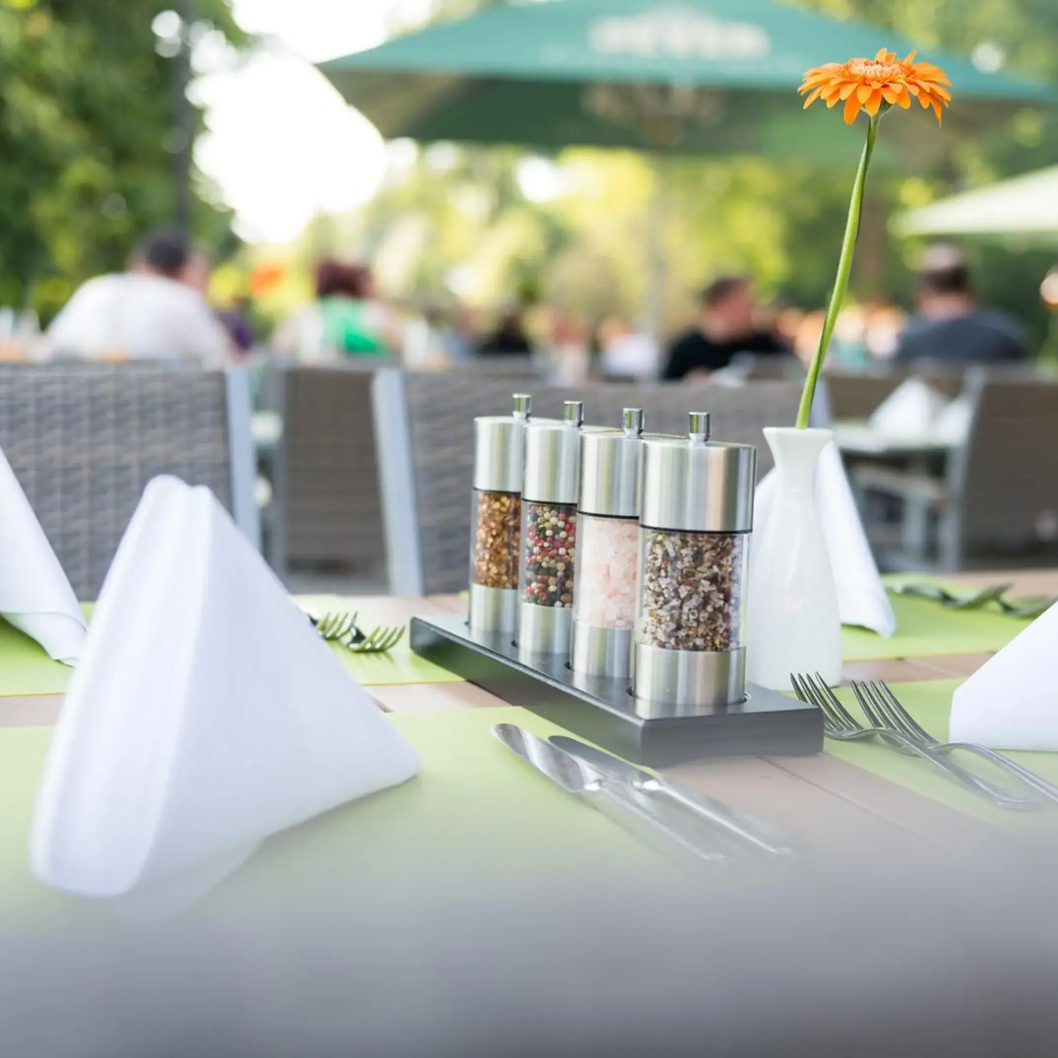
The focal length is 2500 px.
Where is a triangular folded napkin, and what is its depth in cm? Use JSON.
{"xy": [196, 715], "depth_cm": 117.3}
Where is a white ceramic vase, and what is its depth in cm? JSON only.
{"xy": [794, 574], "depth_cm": 149.3}
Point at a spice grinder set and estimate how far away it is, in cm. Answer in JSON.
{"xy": [614, 550], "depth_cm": 141.7}
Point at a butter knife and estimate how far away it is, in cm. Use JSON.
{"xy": [609, 798], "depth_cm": 124.6}
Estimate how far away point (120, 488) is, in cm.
215.3
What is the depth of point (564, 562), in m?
1.483
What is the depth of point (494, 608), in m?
1.561
